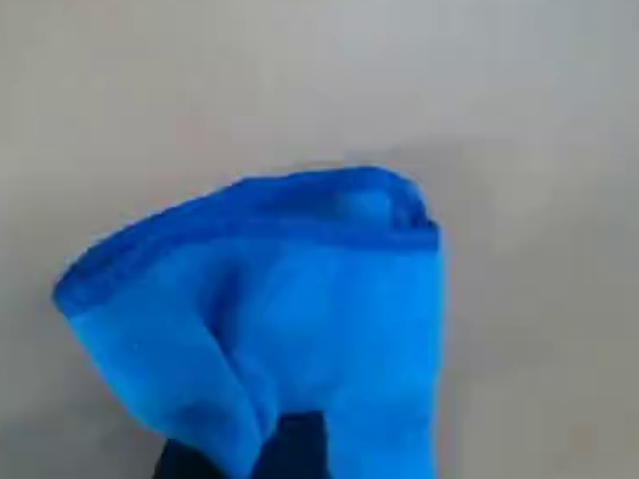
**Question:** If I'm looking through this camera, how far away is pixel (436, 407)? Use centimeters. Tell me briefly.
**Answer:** The z-distance from the camera to pixel (436, 407) is 20.7 centimetres.

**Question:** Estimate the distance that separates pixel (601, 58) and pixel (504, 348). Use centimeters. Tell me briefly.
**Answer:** The 3D distance between pixel (601, 58) and pixel (504, 348) comes to 8.9 centimetres.

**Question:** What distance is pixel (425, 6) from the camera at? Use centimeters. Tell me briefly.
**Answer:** The scene depth at pixel (425, 6) is 19.1 centimetres.

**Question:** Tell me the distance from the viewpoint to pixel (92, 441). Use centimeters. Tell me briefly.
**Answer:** Pixel (92, 441) is at a depth of 19.8 centimetres.

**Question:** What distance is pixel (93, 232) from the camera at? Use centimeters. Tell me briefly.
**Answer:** The scene depth at pixel (93, 232) is 19.0 centimetres.

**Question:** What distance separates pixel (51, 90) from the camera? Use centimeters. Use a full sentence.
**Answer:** From the viewpoint of this photo, pixel (51, 90) is 18.4 centimetres away.

